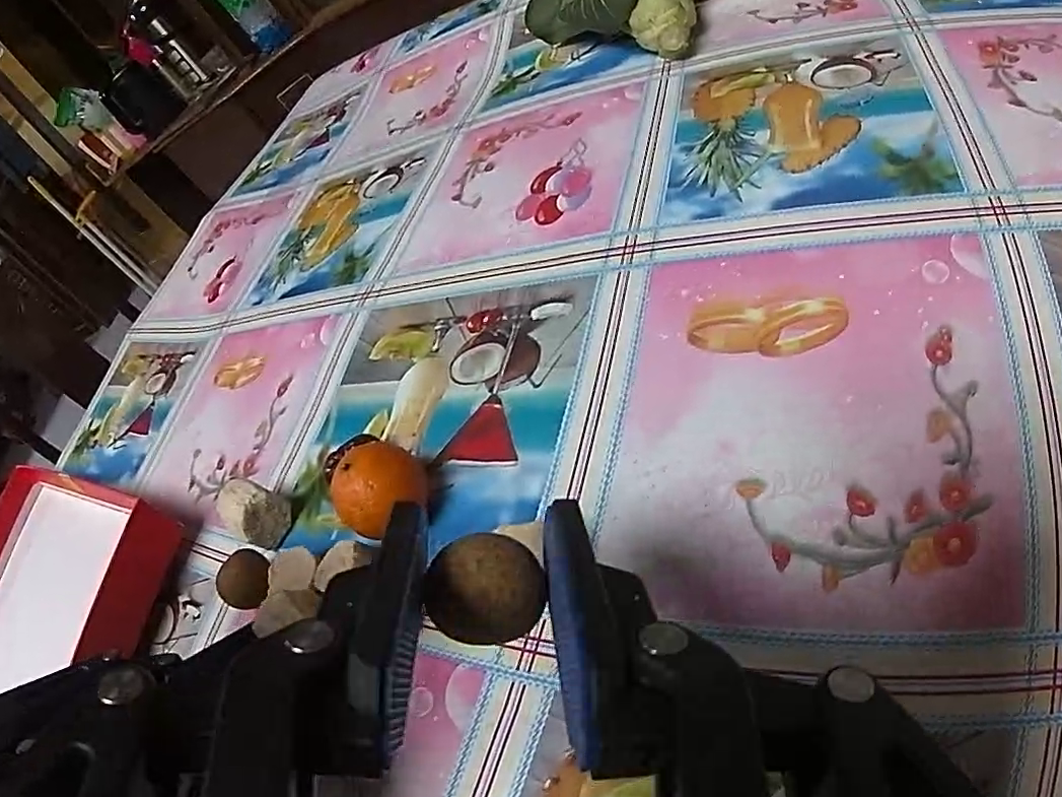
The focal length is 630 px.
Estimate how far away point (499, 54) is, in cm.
43.7
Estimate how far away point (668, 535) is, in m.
0.164
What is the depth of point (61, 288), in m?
3.180
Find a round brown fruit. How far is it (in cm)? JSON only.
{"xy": [484, 582], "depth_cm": 10.8}
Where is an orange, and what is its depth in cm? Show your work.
Position in the image: (371, 476)
Edges: (335, 512), (409, 453)
Apparent span = √((409 - 335)² + (512 - 453)²) = 95 px
True span ≈ 3.2 cm
Depth = focal length · true span / apparent span = 630 · 3.2 / 95 = 21.2 cm
